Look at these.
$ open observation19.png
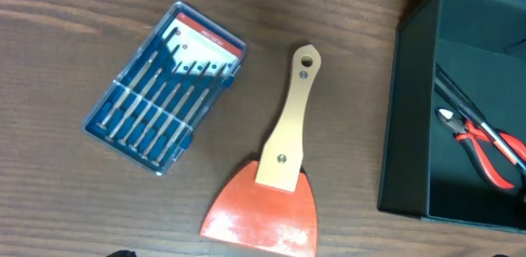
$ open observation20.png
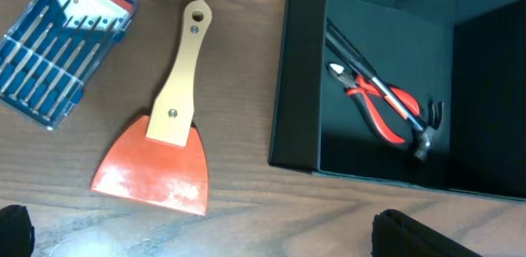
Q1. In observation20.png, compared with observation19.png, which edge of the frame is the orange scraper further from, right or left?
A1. right

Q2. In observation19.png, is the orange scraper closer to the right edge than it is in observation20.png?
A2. yes

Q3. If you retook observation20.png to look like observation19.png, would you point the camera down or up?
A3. up

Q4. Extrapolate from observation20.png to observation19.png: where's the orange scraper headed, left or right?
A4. right

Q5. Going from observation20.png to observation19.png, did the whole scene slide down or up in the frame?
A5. down

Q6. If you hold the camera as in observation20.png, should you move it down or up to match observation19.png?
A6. up

